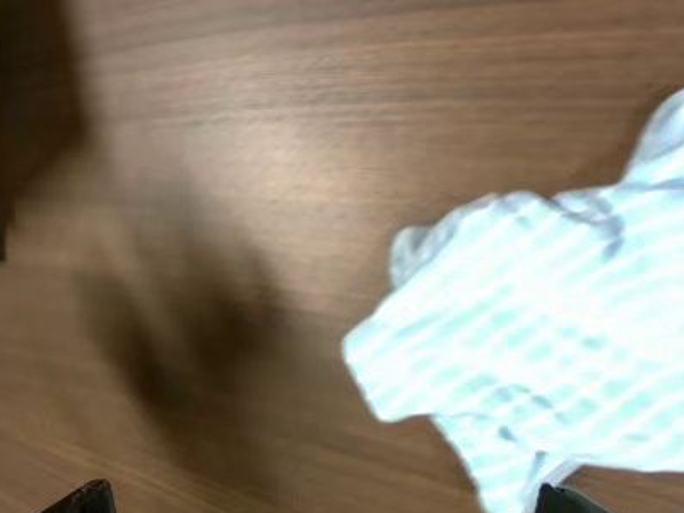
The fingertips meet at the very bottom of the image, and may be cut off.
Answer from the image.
Compared with the fingertips, the striped cloth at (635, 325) sits off to the side by 0.111m to the right.
